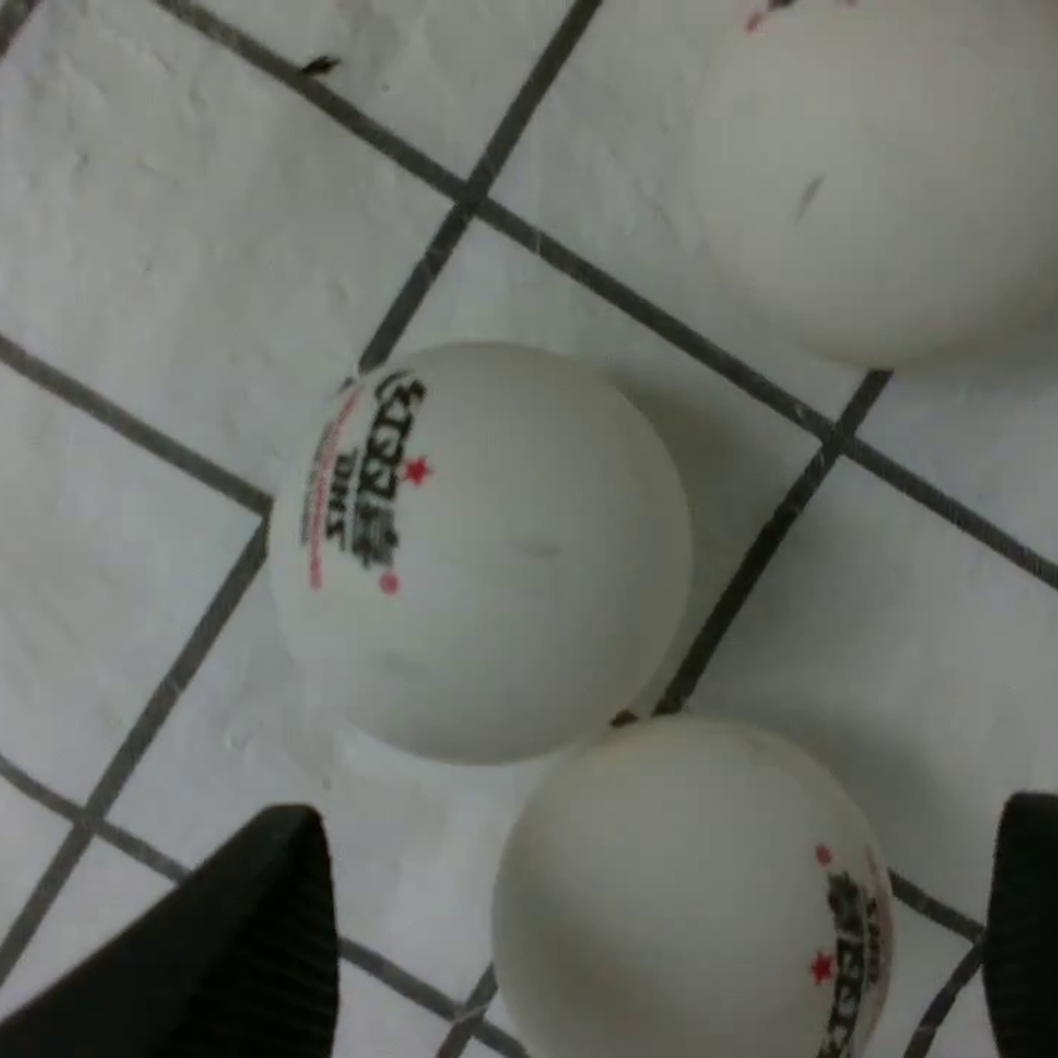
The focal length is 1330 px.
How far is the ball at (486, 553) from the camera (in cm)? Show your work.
True size ≈ 3.8 cm
Endpoints: (269, 553), (691, 553)
Apparent size = 691 - 269 = 422 px
Distance = focal length × true size / apparent size = 1330 × 3.8 / 422 = 12.0 cm
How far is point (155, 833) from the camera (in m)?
0.148
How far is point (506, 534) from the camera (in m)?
0.110
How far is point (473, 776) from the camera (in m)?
0.151
